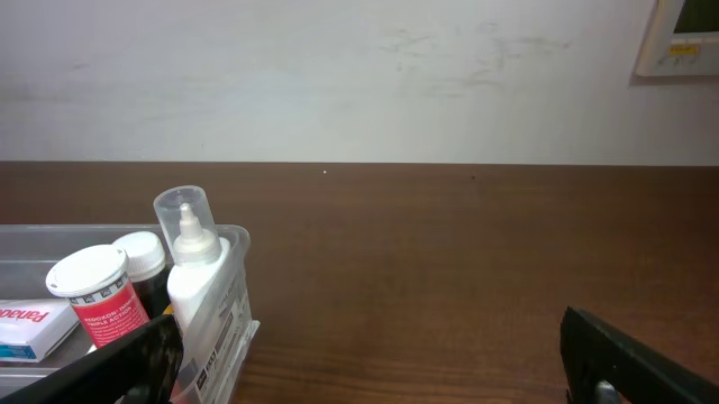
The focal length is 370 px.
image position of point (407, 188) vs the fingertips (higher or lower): higher
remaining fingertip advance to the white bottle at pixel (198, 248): 12.3 cm
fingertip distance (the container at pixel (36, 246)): 33.2 cm
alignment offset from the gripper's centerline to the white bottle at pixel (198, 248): 10.0 cm left / 5.1 cm down
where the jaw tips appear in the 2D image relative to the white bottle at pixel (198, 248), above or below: below
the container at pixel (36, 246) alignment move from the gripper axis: 26.5 cm left / 8.7 cm down
